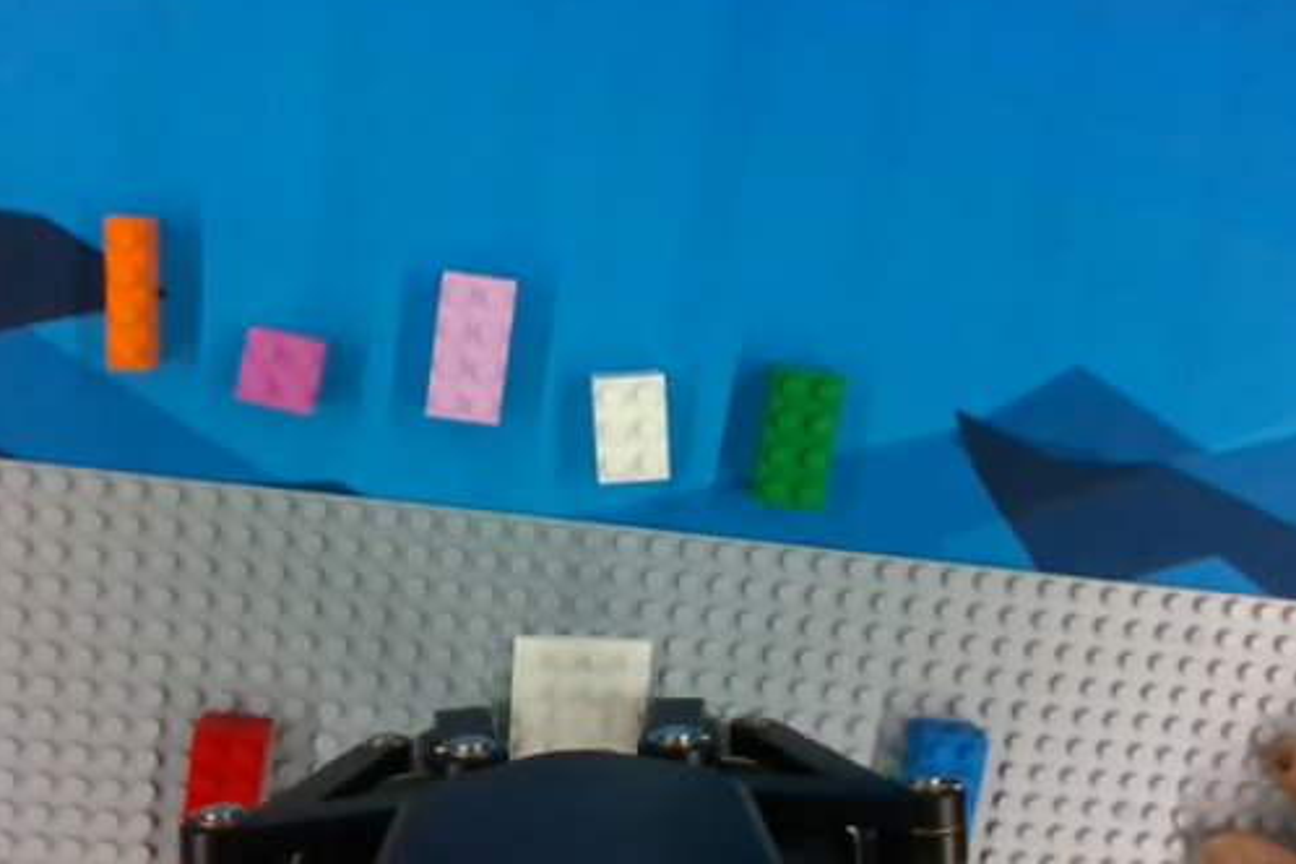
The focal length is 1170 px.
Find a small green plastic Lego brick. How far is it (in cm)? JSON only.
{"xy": [802, 391], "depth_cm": 26.3}
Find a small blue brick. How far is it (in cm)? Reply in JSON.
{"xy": [948, 748], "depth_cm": 28.1}
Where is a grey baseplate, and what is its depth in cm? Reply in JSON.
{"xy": [58, 605], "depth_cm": 26.6}
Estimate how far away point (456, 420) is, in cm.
25.9
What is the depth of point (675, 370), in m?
0.271
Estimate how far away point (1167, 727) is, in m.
0.297
